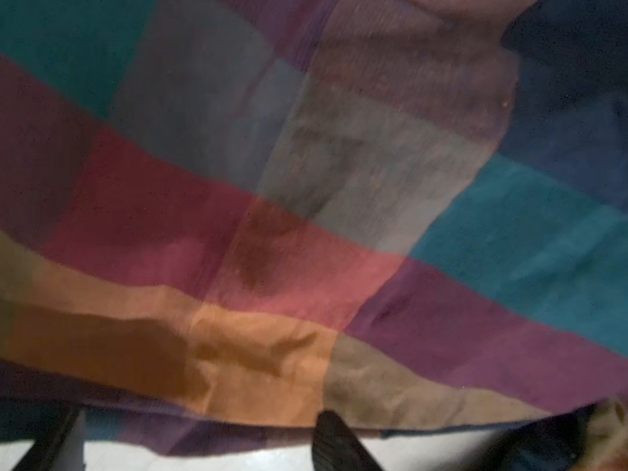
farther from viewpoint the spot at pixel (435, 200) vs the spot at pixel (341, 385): The spot at pixel (341, 385)
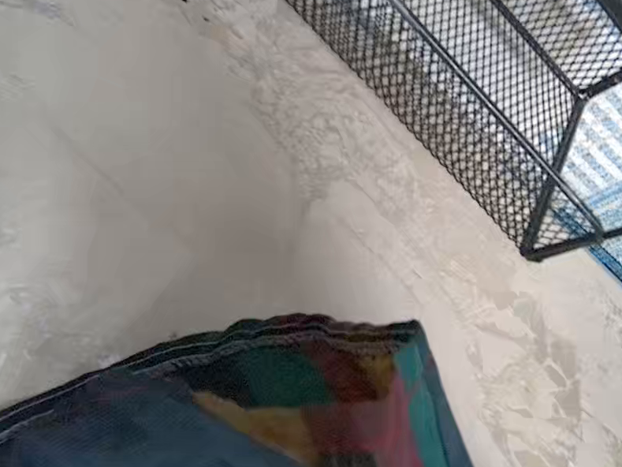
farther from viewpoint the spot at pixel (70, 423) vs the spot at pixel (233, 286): The spot at pixel (233, 286)
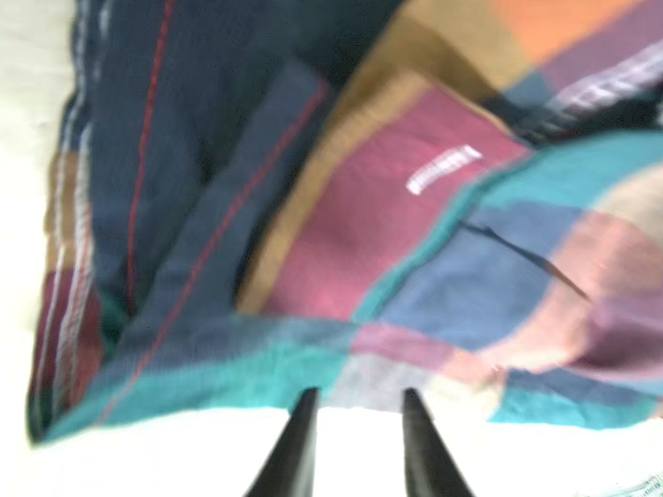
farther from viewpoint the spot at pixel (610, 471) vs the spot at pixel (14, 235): The spot at pixel (610, 471)
